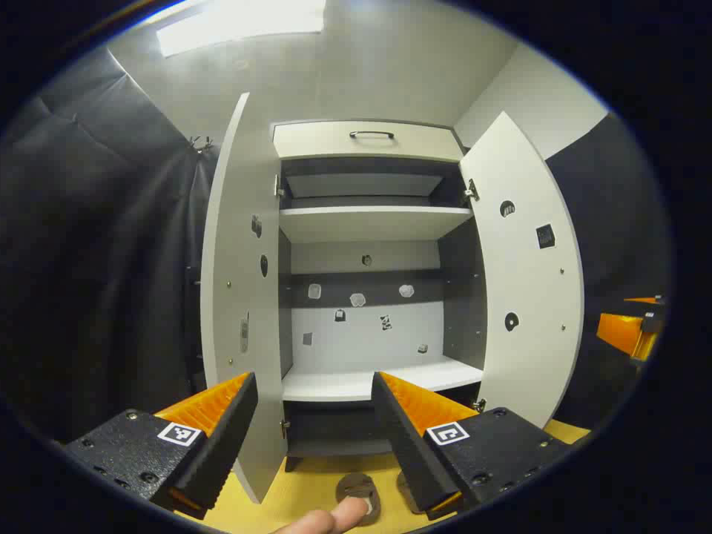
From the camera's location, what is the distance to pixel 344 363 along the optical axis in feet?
2.180

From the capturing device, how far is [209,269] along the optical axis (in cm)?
19.1

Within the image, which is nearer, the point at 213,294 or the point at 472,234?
the point at 213,294

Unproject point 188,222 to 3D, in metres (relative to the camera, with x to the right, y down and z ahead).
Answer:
(-0.609, -0.197, 0.705)

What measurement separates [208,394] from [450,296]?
0.689 meters

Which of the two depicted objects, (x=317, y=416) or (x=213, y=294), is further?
(x=317, y=416)

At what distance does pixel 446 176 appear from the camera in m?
0.612

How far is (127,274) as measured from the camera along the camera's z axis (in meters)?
0.424

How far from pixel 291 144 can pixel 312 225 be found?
9.58 inches

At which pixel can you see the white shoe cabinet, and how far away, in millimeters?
[370, 222], 572 millimeters

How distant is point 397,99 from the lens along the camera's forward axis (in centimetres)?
141.0

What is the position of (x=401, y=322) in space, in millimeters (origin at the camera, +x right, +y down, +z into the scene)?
(145, 190, 705)

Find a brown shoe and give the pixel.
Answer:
[357,490]

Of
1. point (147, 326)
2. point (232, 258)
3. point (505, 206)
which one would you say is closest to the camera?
point (232, 258)

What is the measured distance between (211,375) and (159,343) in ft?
1.881

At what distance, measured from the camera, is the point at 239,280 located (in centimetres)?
25.6

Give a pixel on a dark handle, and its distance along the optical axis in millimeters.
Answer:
(370, 134), 529 millimeters

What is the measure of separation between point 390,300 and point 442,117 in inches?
70.26

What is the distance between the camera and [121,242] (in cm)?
40.2

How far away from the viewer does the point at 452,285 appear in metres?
0.662
